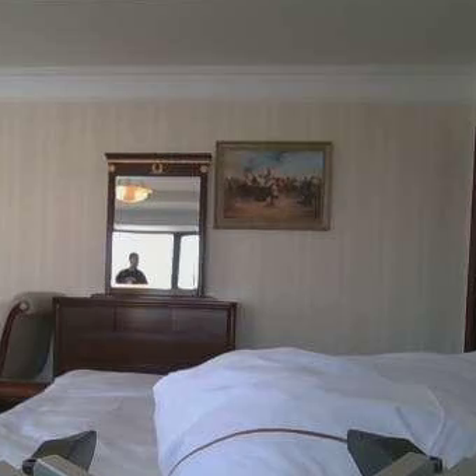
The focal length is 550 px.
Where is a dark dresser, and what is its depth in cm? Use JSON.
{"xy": [142, 335], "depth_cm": 347.2}
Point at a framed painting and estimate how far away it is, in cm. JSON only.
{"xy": [272, 185], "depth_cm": 383.7}
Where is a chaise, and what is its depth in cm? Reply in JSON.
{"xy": [2, 343], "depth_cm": 330.0}
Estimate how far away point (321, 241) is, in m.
3.826
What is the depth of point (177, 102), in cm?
388.2
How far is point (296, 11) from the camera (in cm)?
303.4
